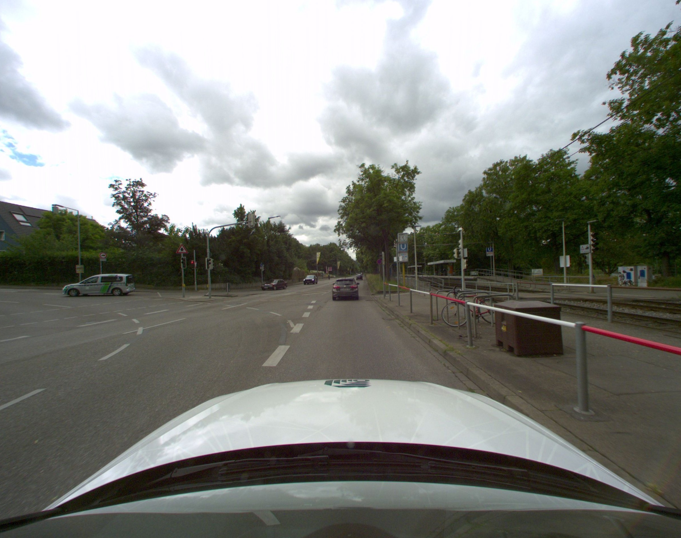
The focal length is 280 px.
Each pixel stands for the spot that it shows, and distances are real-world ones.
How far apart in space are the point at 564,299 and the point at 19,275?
164ft

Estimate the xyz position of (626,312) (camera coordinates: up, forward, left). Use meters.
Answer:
(-1.38, 8.75, -9.21)

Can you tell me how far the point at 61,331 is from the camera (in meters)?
9.39

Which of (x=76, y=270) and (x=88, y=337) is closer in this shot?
(x=88, y=337)

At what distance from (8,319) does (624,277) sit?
3459cm

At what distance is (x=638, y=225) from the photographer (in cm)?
2038

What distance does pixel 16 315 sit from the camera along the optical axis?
44.0 feet

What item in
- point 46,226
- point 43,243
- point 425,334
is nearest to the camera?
point 425,334

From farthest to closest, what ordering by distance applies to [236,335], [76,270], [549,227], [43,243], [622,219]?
[43,243] → [76,270] → [549,227] → [622,219] → [236,335]

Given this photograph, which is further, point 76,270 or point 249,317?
point 76,270

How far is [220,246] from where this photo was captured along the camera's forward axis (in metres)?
34.3

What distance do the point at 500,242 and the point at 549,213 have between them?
621 inches

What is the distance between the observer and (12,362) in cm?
560

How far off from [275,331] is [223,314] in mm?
5295

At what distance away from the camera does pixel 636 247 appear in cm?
1945

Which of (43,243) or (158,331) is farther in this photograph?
(43,243)

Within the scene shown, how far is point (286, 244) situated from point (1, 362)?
45744 mm

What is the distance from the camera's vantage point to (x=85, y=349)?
21.2 ft

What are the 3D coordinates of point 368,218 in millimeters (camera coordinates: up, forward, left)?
(4290, 23905, -2422)

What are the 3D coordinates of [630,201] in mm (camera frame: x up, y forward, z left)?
(4314, 17900, -18989)

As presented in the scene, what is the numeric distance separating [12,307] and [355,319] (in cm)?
2032

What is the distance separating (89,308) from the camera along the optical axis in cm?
1579

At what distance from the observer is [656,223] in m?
17.8
